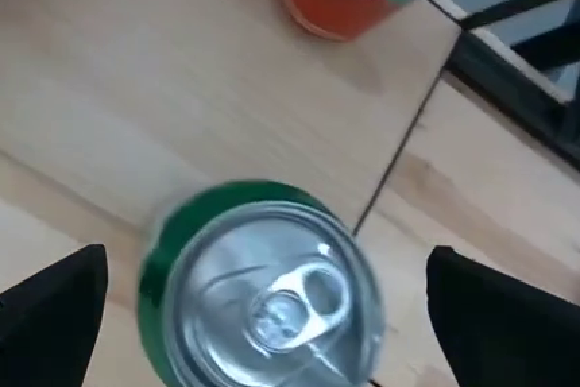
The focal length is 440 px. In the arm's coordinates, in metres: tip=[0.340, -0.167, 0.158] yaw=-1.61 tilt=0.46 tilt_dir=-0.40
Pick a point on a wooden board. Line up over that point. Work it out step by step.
Wooden board: at (126, 66)
Where the gripper would land: (232, 252)
Gap right in the image ≈ -0.042 m
Gap up in the image ≈ 0.087 m
Image right, in the arm's axes = (cos(yaw), sin(yaw)) = (cos(-1.61), sin(-1.61)) = (-0.039, -0.999)
Image up, in the arm's axes = (-sin(yaw), cos(yaw)) = (0.999, -0.039)
Move = gap right × image right + gap up × image up = -0.042 × (-0.039, -0.999) + 0.087 × (0.999, -0.039) = (0.089, 0.039) m
Target = tip + move = (0.340, -0.167) + (0.089, 0.039) = (0.429, -0.128) m
Distance to move = √(0.089² + 0.039²) = 0.097 m
Lined up to begin with (within 0.02 m)? 0.097 ≥ 0.02, so no
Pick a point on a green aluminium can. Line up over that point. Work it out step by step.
Green aluminium can: at (261, 322)
Where the gripper would land: (232, 252)
Gap right in the image ≈ 0.010 m
Gap up in the image ≈ -0.025 m
Image right, in the arm's axes = (cos(yaw), sin(yaw)) = (cos(-1.61), sin(-1.61)) = (-0.039, -0.999)
Image up, in the arm's axes = (-sin(yaw), cos(yaw)) = (0.999, -0.039)
Move = gap right × image right + gap up × image up = 0.010 × (-0.039, -0.999) + (-0.025) × (0.999, -0.039) = (-0.025, -0.009) m
Target = tip + move = (0.340, -0.167) + (-0.025, -0.009) = (0.315, -0.176) m
Distance to move = √((-0.025)² + (-0.009)²) = 0.027 m
Lined up to begin with (within 0.02 m)? 0.027 ≥ 0.02, so no
